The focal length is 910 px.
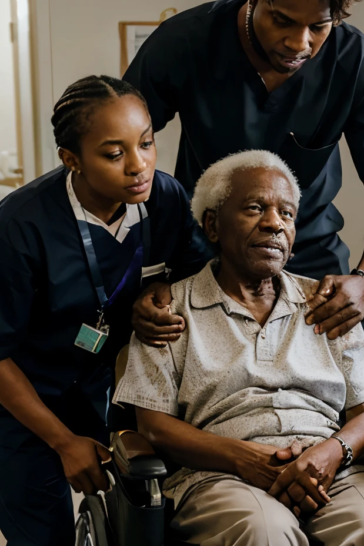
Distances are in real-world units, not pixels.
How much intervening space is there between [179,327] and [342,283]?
330 millimetres

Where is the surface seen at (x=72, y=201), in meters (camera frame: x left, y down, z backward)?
(0.20, -0.13, -1.70)

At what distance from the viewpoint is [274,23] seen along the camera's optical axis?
1.66 m

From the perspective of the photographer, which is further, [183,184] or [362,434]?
[183,184]

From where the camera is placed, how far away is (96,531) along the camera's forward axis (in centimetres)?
161

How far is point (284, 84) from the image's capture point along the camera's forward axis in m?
1.90

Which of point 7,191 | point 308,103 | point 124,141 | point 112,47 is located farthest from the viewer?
point 7,191

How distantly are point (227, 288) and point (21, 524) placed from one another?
60cm

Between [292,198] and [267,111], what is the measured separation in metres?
0.30

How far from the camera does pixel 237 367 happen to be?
5.40ft

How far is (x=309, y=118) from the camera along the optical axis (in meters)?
1.93

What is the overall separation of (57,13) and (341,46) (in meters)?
2.57

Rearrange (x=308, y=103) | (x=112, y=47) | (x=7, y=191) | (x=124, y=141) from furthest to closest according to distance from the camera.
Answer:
(x=7, y=191), (x=112, y=47), (x=308, y=103), (x=124, y=141)

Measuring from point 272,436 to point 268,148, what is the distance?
0.65 m

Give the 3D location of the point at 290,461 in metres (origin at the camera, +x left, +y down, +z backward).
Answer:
(-0.19, 0.33, -1.57)

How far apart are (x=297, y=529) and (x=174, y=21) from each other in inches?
43.3

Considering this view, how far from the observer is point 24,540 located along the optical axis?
173 cm

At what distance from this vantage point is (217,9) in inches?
76.1

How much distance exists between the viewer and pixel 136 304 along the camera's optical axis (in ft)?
5.60

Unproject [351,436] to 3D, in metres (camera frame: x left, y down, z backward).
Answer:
(-0.31, 0.30, -1.63)

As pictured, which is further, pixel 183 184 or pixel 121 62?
pixel 121 62

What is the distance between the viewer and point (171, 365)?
1.67 m

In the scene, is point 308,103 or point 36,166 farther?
point 36,166
